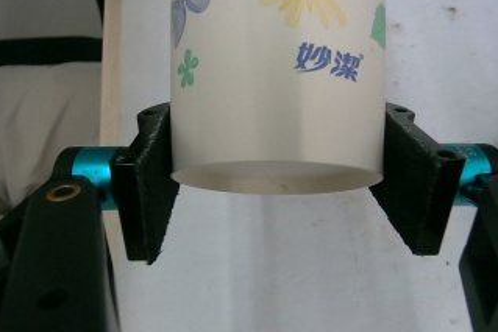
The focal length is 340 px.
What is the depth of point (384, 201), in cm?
9.8
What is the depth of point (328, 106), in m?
0.077
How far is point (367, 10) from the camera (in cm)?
8.3
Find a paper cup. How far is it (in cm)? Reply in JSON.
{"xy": [278, 19], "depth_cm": 7.5}
